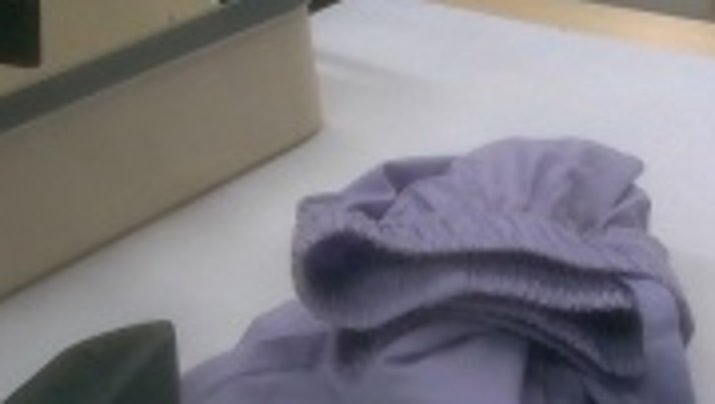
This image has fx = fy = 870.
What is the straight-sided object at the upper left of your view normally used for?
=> It looks like a bin or box, which is normally used for holding or storing things.
Distance, the beige bin at 169,70 to the spot at pixel 413,254? Give it in cm. Roughly is fine. Use a full sentence.
=> Taking depth into account, the beige bin at 169,70 and the spot at pixel 413,254 are 22 centimeters apart.
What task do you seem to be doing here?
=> I seem to be handling a piece of clothing on a table, perhaps to fold it or put it in a container.
Report the depth difference of the beige bin at 169,70 with respect to the spot at pixel 437,162. Give it in cm. Roughly is fine. Use a full sentence.
=> The range offset of the beige bin at 169,70 beyond the spot at pixel 437,162 is 13 centimeters.
For this photo, is the garment at 489,334 or the spot at pixel 37,94 closer to the camera? Use a full sentence.
=> Between the spot at pixel 37,94 and the garment at 489,334, the nearer to the camera turns out to be the garment at 489,334.
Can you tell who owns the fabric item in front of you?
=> No, I can't tell who owns it from the photo.
